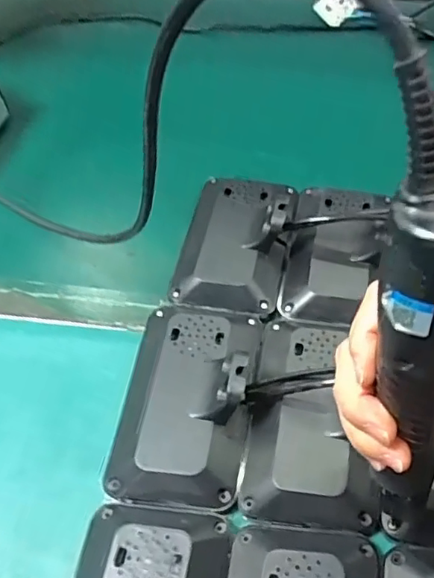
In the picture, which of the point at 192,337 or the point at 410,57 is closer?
the point at 410,57

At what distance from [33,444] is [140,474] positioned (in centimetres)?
9.1

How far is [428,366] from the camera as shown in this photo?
211mm

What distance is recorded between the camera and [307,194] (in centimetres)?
54.7

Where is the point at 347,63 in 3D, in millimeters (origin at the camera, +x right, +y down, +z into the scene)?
(166, -278, 726)

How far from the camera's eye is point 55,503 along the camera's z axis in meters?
0.380

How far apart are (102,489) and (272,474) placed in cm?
11.6

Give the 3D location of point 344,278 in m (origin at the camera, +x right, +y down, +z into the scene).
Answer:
(0.108, -0.007, 0.466)

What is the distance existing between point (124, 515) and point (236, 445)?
8.6cm

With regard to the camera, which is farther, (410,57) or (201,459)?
(201,459)

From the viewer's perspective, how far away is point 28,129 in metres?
0.673

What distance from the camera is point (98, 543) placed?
35.5cm

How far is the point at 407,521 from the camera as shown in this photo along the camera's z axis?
0.340 metres

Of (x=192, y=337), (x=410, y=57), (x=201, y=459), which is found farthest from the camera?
(x=192, y=337)

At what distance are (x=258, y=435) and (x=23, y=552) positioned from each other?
0.170 meters

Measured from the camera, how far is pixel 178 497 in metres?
0.363

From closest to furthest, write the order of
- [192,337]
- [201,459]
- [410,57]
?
[410,57], [201,459], [192,337]

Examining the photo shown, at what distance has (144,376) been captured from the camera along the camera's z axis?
0.425 metres

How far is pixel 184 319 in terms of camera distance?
1.454 ft

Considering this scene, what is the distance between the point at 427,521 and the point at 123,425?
0.218 meters

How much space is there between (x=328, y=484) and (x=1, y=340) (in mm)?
286

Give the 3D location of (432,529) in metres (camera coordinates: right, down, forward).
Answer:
(0.137, 0.154, 0.336)
